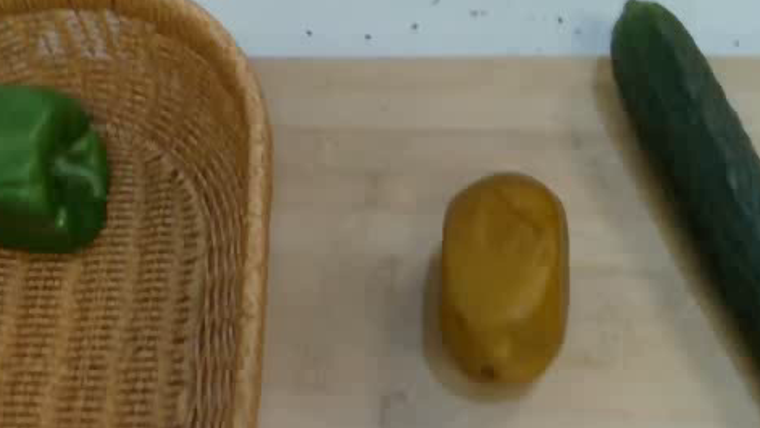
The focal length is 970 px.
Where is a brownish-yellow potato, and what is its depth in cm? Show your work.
Location: (504, 275)
Opposite edges: (503, 173), (503, 386)
Size in the image = 386 - 173 = 213 px
Actual size ≈ 8.8 cm
Depth = focal length * actual size / size in the image = 970 * 8.8 / 213 = 40.1 cm
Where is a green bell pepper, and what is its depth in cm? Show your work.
Location: (10, 167)
Opposite edges: (8, 84), (8, 247)
Size in the image = 247 - 84 = 163 px
Actual size ≈ 7.7 cm
Depth = focal length * actual size / size in the image = 970 * 7.7 / 163 = 45.8 cm
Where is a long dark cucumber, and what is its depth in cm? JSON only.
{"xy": [718, 186], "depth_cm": 39.6}
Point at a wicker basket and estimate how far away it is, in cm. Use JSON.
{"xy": [250, 225], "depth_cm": 38.3}
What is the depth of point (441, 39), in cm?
52.6
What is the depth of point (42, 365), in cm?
46.2
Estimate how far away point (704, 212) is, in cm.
40.3
